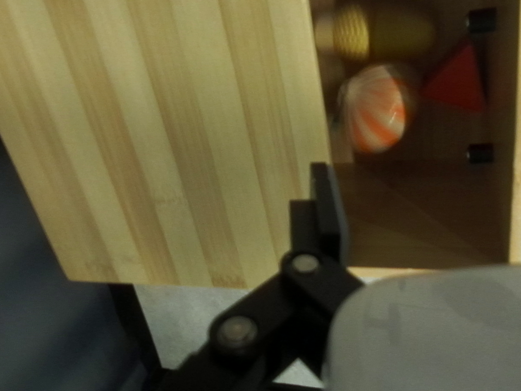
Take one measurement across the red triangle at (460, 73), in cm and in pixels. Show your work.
Actual span: about 4.4 cm
Edges: (451, 106), (469, 42)
Span in pixels = sqrt((469 - 451)^2 + (106 - 42)^2) = 66 px
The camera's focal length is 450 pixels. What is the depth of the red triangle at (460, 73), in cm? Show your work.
Distance from the camera = focal length * actual span / span in pixels = 450 * 4.4 / 66 = 30.0 cm
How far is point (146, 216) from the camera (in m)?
0.25
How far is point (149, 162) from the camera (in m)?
0.24
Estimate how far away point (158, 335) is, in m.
0.57
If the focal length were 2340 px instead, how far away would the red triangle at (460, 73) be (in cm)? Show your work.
Distance from the camera = focal length * actual span / span in pixels = 2340 * 4.4 / 66 = 156.0 cm
